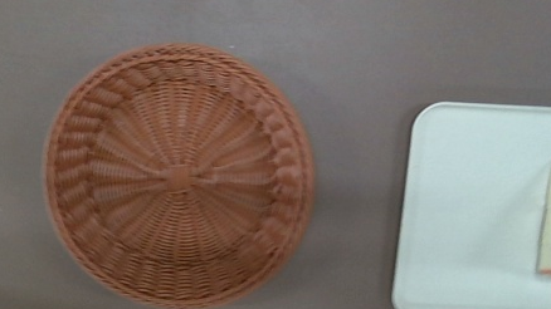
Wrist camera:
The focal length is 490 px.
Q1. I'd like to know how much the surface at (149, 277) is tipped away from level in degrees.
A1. 51

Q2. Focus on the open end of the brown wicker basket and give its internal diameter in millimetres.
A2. 274

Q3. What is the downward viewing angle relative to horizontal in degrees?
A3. 82

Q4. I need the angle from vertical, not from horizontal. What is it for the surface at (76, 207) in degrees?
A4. 35

